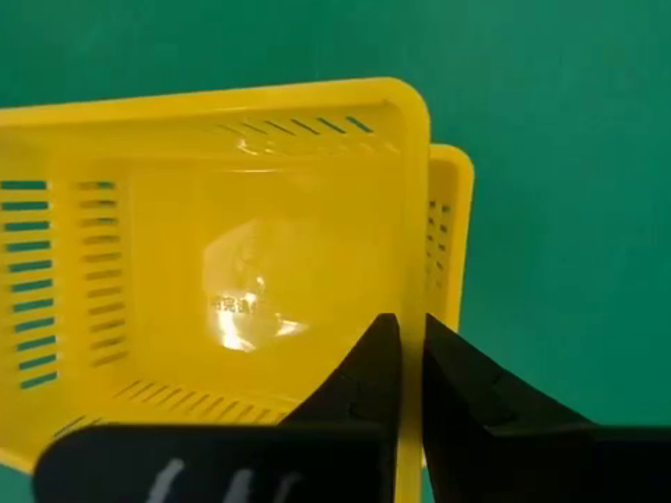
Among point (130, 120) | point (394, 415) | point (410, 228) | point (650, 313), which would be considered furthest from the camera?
point (650, 313)

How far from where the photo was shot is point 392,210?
0.547 ft

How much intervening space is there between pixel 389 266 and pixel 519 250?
0.063 metres

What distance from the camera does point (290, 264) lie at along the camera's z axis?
0.183m

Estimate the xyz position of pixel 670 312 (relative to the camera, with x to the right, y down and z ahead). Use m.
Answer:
(0.141, 0.026, 0.183)

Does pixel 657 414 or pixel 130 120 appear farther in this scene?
pixel 657 414

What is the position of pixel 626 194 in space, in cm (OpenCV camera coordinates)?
(12.0, -2.3, 17.9)

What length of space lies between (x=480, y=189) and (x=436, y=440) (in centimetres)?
13.5

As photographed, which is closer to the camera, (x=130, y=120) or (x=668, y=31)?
(x=130, y=120)

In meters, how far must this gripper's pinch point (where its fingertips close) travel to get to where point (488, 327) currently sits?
0.107

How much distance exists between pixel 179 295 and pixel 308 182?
0.076 metres

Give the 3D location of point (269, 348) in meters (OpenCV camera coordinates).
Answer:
(-0.027, 0.041, 0.191)

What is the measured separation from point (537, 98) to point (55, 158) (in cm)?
18.6

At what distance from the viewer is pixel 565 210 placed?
185mm

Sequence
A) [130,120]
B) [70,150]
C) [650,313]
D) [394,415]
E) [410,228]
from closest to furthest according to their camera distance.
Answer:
[394,415], [410,228], [130,120], [70,150], [650,313]

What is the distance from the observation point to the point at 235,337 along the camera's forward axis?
19.4cm

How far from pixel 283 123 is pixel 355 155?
2.02 inches

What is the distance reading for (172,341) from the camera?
7.87 inches

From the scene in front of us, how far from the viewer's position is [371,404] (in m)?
0.062

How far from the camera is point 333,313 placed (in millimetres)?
182

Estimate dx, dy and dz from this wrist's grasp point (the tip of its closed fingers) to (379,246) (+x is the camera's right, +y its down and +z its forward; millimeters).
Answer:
(1, -21, 62)

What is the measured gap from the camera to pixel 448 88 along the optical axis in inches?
7.41

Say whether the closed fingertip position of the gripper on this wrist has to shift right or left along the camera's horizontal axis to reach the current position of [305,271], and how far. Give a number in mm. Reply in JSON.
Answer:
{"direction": "left", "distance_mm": 28}

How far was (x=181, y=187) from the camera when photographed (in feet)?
0.614

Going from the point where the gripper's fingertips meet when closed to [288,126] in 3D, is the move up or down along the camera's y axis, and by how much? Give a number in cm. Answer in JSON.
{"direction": "up", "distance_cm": 5.0}

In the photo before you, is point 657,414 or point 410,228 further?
point 657,414

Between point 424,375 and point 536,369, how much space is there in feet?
0.451
